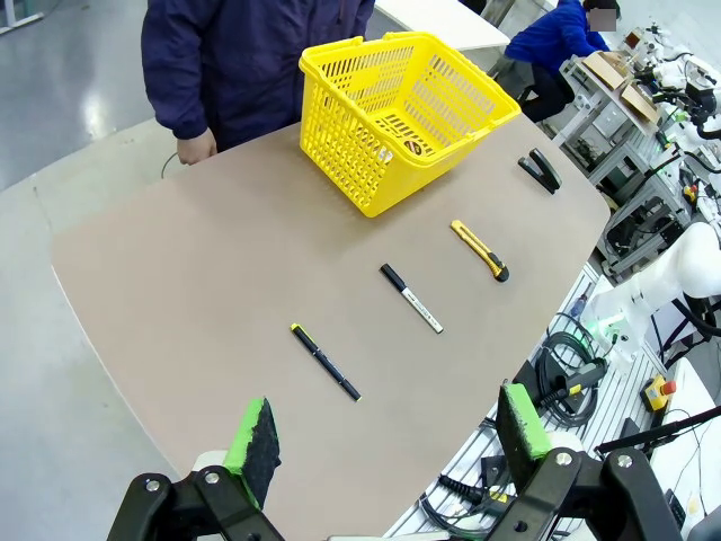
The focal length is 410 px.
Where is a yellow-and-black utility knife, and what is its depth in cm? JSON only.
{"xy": [481, 249], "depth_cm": 72.4}
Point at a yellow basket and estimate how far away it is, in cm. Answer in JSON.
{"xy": [439, 96], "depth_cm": 76.0}
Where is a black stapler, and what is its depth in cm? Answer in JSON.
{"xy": [544, 169], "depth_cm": 89.5}
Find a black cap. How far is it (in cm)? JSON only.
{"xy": [392, 276], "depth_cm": 62.8}
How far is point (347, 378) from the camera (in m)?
0.536
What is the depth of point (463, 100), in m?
0.737
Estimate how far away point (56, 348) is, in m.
1.130
